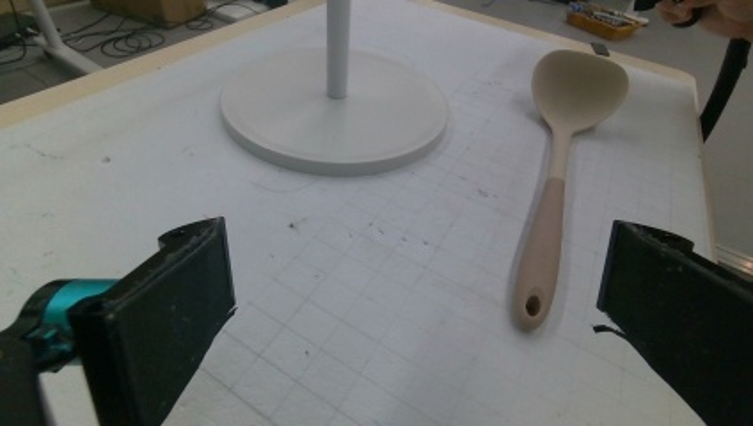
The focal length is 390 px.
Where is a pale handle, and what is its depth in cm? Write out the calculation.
Pixel: (537, 267)
Edge pixels: (523, 250), (558, 256)
Apparent size = sqrt((558 - 523)**2 + (256 - 250)**2) = 36 px
Actual size ~ 2.1 cm
Distance from the camera = focal length * actual size / apparent size = 390 * 2.1 / 36 = 22.8 cm
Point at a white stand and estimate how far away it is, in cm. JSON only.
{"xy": [354, 130], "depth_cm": 32.5}
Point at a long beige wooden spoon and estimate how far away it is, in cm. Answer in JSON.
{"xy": [579, 84], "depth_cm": 37.8}
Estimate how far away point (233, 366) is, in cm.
18.7
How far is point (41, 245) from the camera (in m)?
0.225
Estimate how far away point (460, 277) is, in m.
0.240
